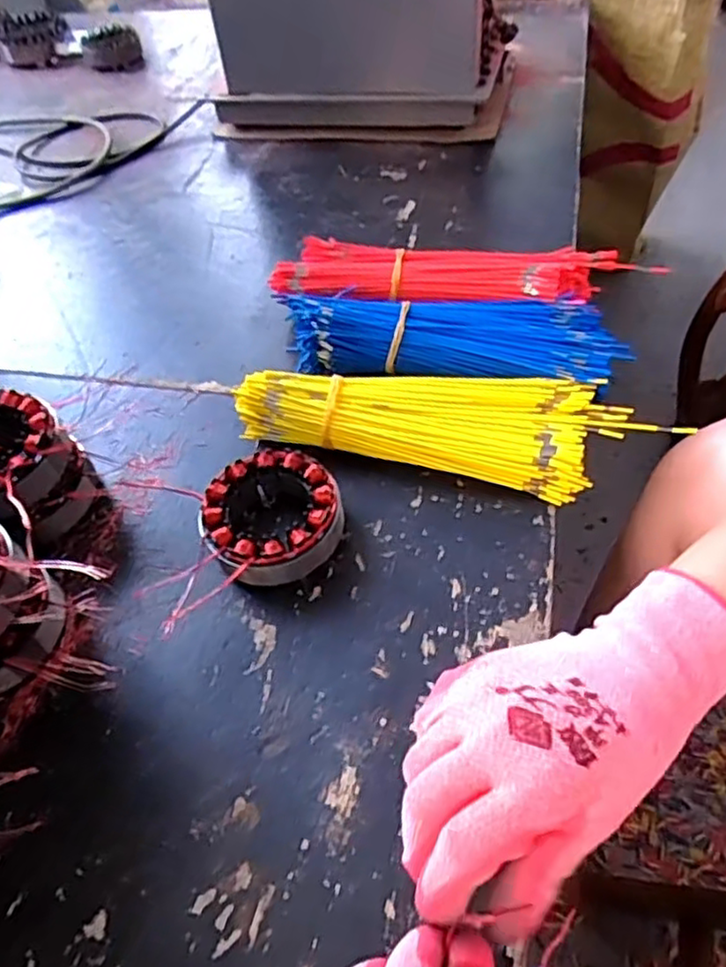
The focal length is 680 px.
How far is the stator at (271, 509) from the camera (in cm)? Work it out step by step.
Edge pixels: (198, 517), (344, 517)
Real size ≈ 9.4 cm
Apparent size = 344 - 198 = 146 px
Depth = focal length × real size / apparent size = 680 × 9.4 / 146 = 43.8 cm
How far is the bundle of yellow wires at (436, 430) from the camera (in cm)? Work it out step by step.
Edge pixels: (236, 387), (693, 433)
Real size ≈ 32.5 cm
Apparent size = √((693 - 236)² + (433 - 387)²) = 459 px
Depth = focal length × real size / apparent size = 680 × 32.5 / 459 = 48.1 cm
